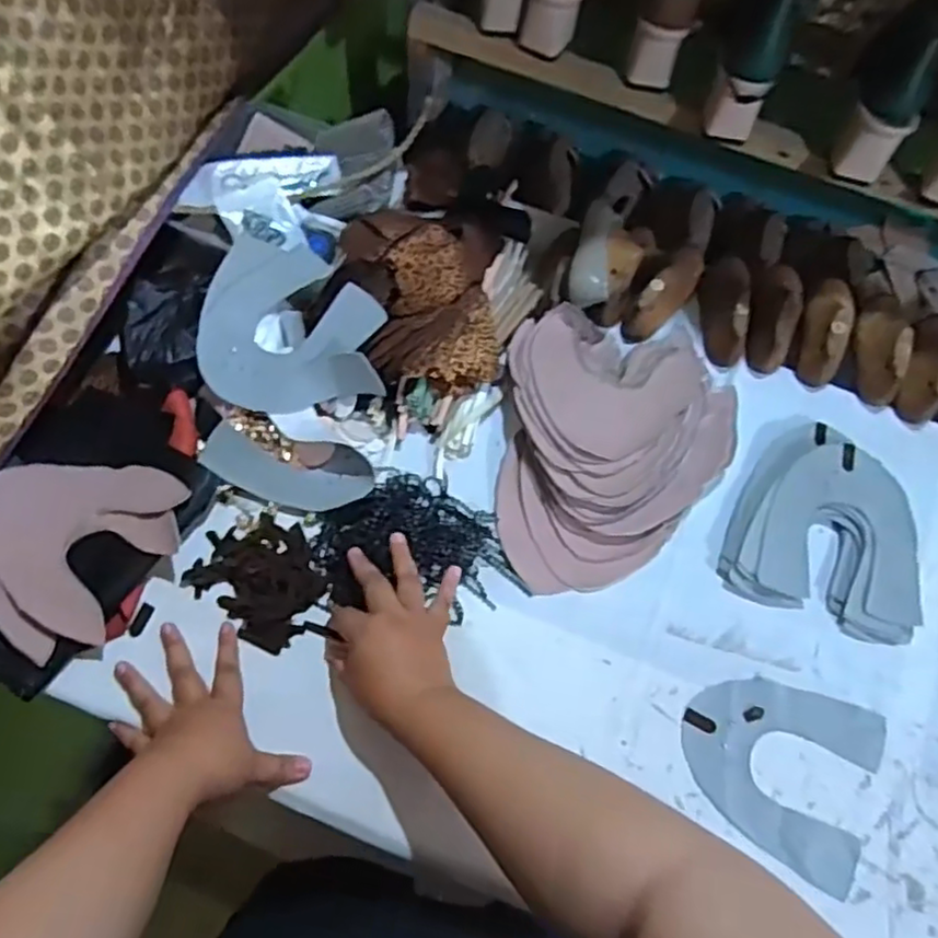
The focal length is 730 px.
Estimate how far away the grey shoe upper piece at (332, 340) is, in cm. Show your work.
Edges: (198, 320), (386, 320)
Actual size ≈ 18.3 cm
Size in pixels = 386 − 198 = 188 px
Distance from the camera = focal length × actual size / size in pixels = 730 × 18.3 / 188 = 71.1 cm
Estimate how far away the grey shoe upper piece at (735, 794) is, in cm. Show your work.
Edges: (683, 711), (879, 766)
Actual size ≈ 17.4 cm
Size in pixels = √((879 − 683)² + (766 − 711)²) = 204 px
Distance from the camera = focal length × actual size / size in pixels = 730 × 17.4 / 204 = 62.3 cm
